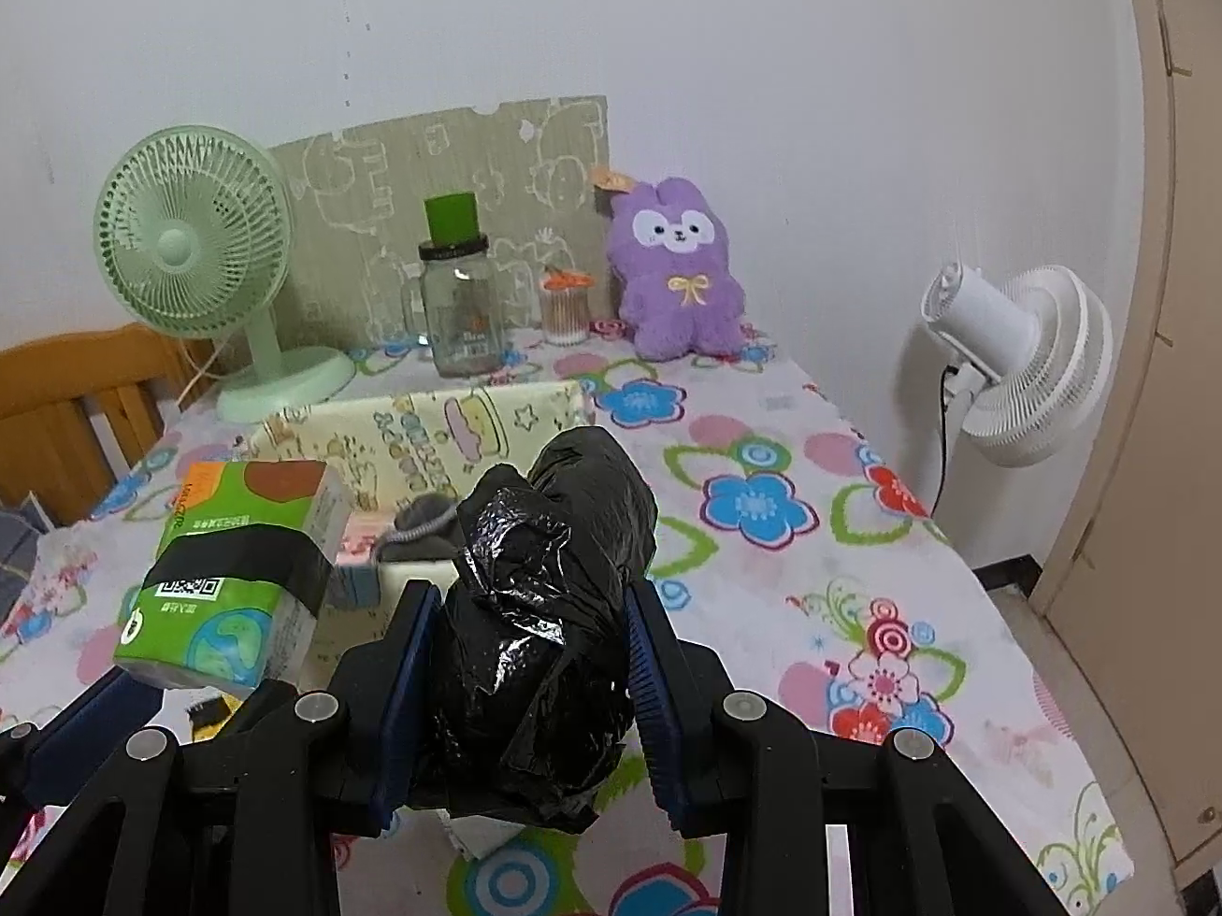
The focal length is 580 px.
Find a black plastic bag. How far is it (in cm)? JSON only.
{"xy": [530, 708], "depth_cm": 8.7}
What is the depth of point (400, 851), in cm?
19.6
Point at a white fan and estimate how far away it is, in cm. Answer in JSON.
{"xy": [1018, 379], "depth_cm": 52.5}
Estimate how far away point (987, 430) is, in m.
0.567
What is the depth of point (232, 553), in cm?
14.0
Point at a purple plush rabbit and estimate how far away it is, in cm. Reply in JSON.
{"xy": [670, 248], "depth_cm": 56.5}
